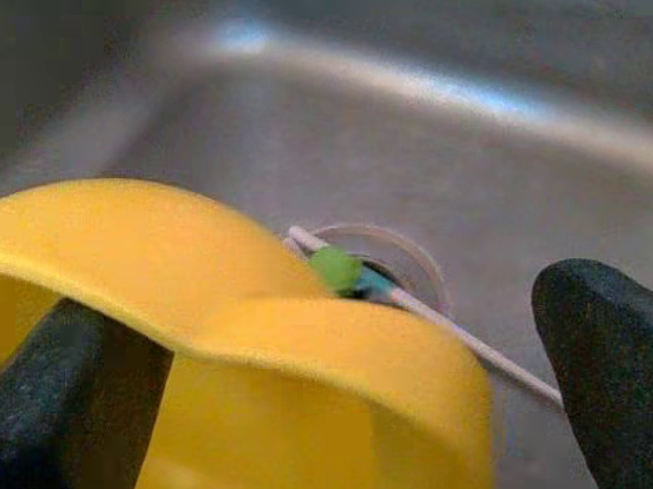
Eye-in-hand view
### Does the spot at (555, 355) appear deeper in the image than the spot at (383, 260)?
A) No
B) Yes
A)

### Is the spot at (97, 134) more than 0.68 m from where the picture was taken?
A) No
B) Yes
A)

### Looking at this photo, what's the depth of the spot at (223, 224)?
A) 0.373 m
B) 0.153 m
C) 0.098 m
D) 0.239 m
C)

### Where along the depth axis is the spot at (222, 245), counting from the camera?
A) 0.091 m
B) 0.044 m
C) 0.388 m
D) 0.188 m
A)

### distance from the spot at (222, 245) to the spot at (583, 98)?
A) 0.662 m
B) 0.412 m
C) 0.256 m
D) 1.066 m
C)

